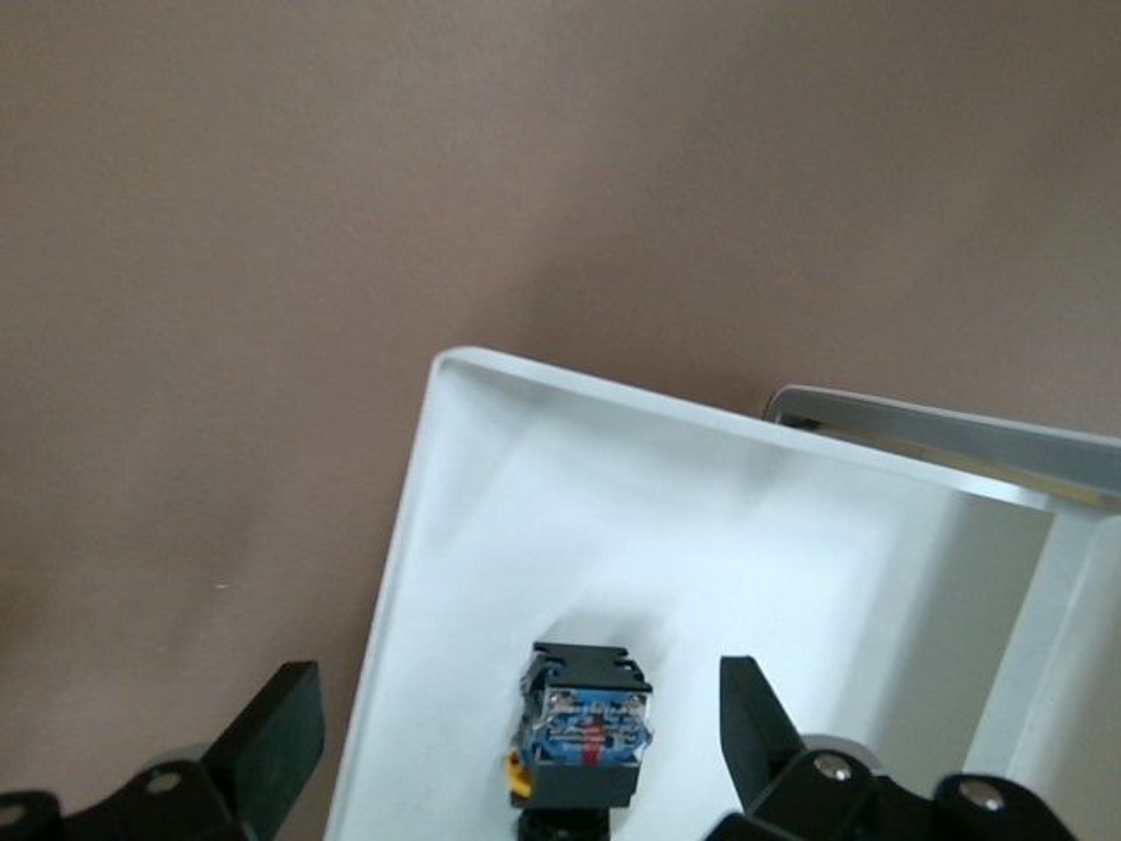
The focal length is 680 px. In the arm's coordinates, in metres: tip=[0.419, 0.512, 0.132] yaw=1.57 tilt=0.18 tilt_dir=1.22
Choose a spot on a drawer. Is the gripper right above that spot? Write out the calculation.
Drawer: pixel (473, 508)
Spot straight below the gripper: (500, 576)
Gap right in the picture: about -0.008 m
Gap up in the picture: about 0.024 m
Picture right, in the arm's axes = (cos(yaw), sin(yaw)) = (cos(1.57), sin(1.57)) = (0.001, 1.000)
Picture up, in the arm's axes = (-sin(yaw), cos(yaw)) = (-1.000, 0.001)
Move = gap right * picture right + gap up * picture up = -0.008 * (0.001, 1.000) + 0.024 * (-1.000, 0.001) = (-0.024, -0.008) m
Goal = tip + move = (0.419, 0.512) + (-0.024, -0.008) = (0.395, 0.504) m
Length of the move = sqrt((-0.024)^2 + (-0.008)^2) = 0.025 m
Lined up (within 0.02 m)? 0.025 >= 0.02, so no
